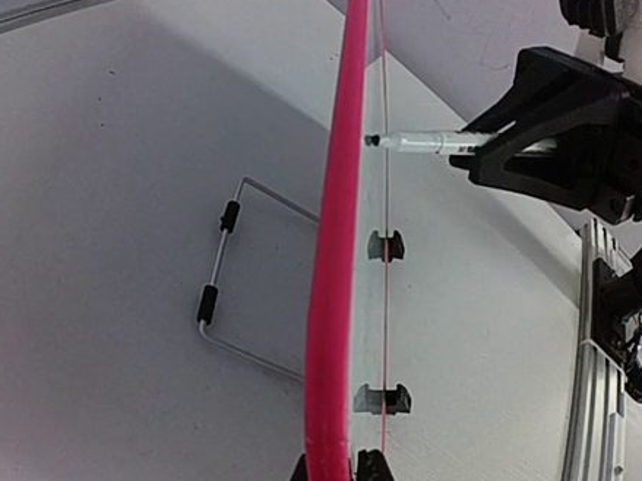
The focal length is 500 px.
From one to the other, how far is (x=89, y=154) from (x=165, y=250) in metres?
0.103

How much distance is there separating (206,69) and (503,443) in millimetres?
482

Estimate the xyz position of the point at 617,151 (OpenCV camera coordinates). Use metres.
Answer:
(0.146, -0.043, 0.212)

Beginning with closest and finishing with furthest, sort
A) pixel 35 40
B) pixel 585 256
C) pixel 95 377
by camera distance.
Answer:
1. pixel 95 377
2. pixel 35 40
3. pixel 585 256

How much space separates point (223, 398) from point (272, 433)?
0.042 meters

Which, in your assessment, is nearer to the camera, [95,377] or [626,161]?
[626,161]

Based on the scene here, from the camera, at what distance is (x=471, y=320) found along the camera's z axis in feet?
1.632

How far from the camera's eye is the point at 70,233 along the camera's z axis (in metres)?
0.322

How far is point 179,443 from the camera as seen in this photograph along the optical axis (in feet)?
0.934

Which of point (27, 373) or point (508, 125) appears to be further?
point (27, 373)

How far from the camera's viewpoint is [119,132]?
393 millimetres

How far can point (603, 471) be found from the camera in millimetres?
457

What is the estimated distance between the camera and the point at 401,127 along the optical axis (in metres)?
0.642

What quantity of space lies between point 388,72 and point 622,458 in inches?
24.71

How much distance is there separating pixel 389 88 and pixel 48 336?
572 mm

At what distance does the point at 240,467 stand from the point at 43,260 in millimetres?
187

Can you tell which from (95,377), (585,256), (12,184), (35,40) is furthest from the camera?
(585,256)

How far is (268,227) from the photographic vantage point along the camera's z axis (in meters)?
0.425

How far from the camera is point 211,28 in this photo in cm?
54.8

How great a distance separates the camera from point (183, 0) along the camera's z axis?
55.4cm

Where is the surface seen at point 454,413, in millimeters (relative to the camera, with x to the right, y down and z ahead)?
(116, 154, 413)

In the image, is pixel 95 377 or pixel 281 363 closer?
pixel 95 377

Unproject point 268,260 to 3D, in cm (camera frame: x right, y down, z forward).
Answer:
(-4.3, 1.7, 40.4)
